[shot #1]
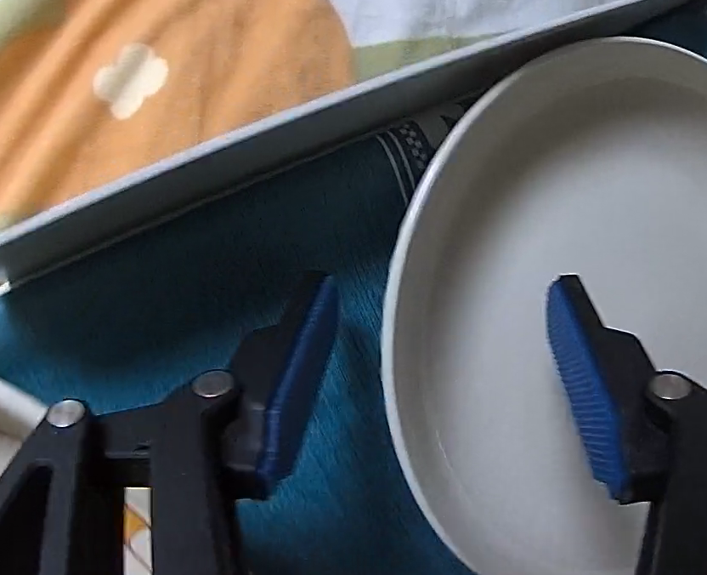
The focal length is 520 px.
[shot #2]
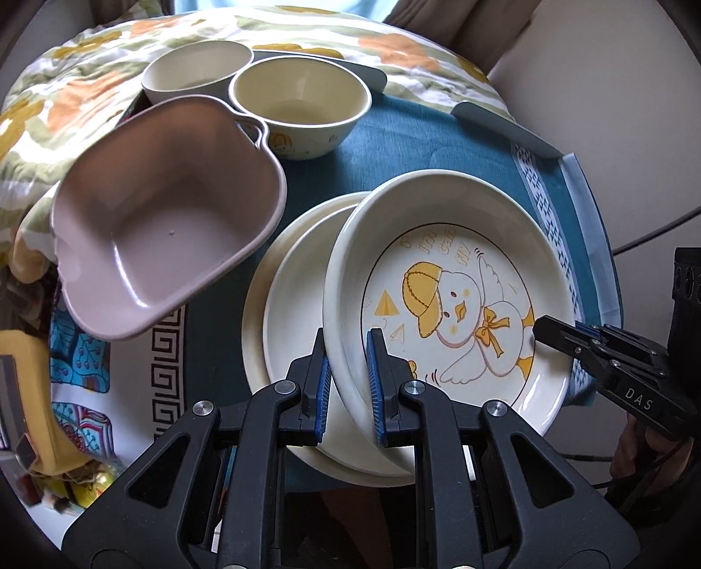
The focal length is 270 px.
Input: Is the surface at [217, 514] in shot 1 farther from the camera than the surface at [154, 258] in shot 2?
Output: no
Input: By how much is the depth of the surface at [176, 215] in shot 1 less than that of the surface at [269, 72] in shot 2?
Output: 50 millimetres
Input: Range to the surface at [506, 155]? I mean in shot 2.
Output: approximately 348 millimetres
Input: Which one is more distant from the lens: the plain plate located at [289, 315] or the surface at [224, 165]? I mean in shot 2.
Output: the surface at [224, 165]
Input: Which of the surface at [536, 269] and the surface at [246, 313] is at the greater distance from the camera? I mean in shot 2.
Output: the surface at [536, 269]
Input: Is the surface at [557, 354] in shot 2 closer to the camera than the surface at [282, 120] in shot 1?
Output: no
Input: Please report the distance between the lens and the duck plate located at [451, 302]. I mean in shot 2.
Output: approximately 153 millimetres
